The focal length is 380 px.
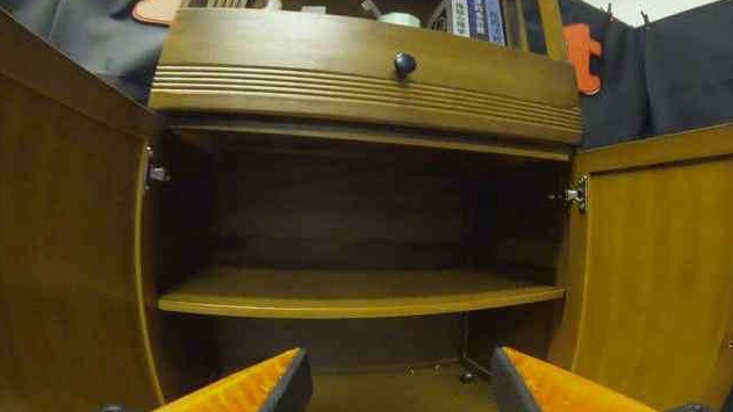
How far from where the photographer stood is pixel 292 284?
490 mm

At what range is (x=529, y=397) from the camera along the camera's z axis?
98 millimetres

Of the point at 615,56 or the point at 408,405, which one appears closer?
the point at 408,405

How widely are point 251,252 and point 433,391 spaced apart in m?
0.466

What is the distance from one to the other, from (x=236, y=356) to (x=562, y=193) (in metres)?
0.689

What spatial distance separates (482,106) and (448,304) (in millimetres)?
266

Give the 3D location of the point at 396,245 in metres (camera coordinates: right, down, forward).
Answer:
(0.059, 0.089, 0.728)

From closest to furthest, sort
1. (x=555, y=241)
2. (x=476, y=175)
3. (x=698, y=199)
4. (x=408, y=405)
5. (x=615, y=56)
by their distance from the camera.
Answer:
1. (x=698, y=199)
2. (x=555, y=241)
3. (x=408, y=405)
4. (x=476, y=175)
5. (x=615, y=56)

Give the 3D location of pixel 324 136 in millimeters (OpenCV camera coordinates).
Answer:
(-44, -82, 379)

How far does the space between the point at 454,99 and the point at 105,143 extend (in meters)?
0.358

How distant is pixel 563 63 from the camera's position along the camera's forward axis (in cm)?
44.4

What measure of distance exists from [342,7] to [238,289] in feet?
2.249

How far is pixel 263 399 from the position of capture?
0.105m

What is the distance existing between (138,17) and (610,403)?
95.0 cm

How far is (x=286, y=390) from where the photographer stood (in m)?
0.115

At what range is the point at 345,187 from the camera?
2.306 ft

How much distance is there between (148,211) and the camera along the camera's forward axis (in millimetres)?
317

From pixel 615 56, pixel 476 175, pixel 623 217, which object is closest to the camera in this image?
pixel 623 217

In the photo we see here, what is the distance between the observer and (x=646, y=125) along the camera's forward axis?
0.922m

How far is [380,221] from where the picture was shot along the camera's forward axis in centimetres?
71.8

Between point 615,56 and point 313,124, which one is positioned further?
point 615,56

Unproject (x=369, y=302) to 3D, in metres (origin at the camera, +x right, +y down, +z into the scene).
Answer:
(0.003, 0.126, 0.414)

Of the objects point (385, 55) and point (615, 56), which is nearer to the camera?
point (385, 55)
